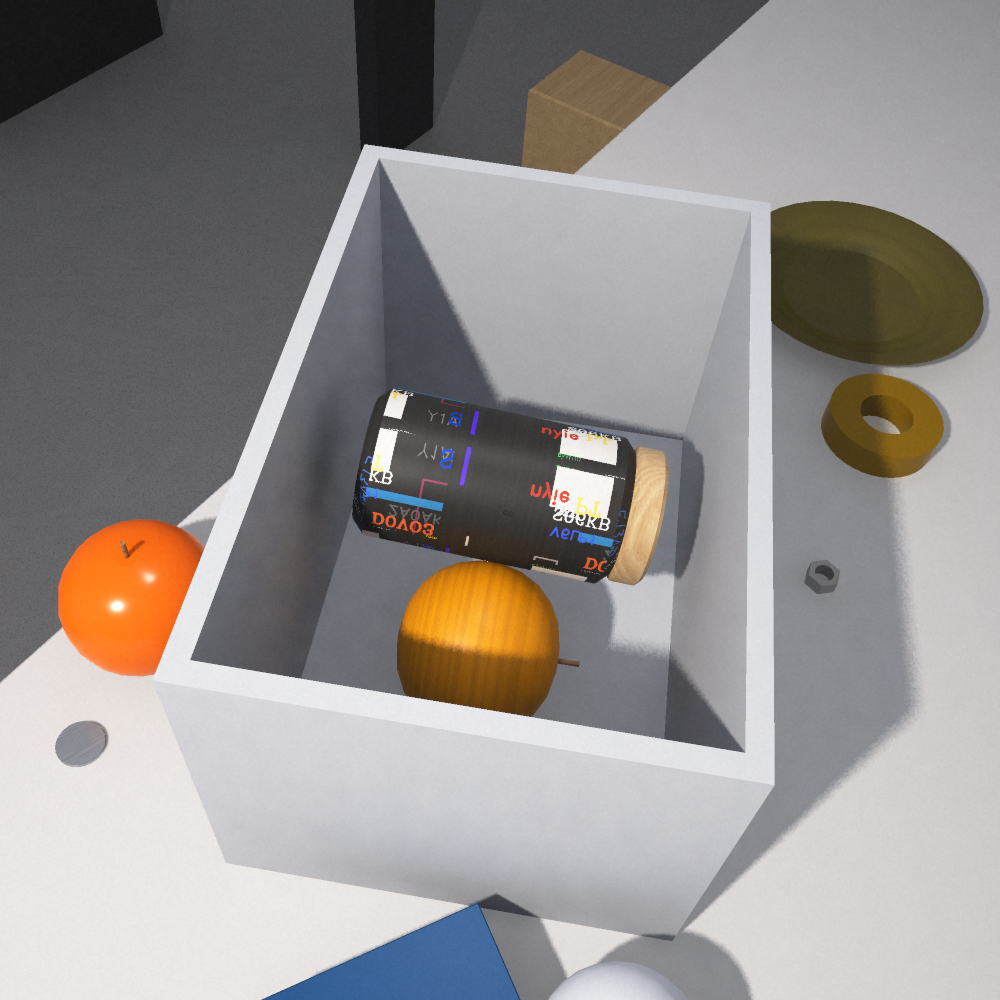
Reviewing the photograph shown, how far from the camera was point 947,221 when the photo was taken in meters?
0.801

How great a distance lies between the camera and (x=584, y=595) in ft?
1.883

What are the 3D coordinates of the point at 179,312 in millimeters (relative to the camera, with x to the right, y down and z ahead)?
(-555, -325, 1863)

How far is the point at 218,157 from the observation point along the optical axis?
7.016ft

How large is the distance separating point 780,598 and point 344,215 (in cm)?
30.4

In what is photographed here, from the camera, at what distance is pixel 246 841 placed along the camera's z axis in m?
0.452

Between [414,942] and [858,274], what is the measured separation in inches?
21.42

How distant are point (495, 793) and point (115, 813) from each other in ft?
0.697

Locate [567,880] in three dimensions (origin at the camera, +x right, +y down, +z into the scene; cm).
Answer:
(2.7, 15.2, 43.1)

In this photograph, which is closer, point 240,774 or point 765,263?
point 240,774

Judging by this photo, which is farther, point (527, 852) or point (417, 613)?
point (417, 613)

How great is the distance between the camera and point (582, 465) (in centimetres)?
47.2

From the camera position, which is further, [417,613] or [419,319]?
[419,319]

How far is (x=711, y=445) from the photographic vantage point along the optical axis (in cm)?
52.3

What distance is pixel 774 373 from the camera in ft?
2.265

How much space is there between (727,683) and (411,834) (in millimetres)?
136

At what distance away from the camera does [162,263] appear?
76.26 inches
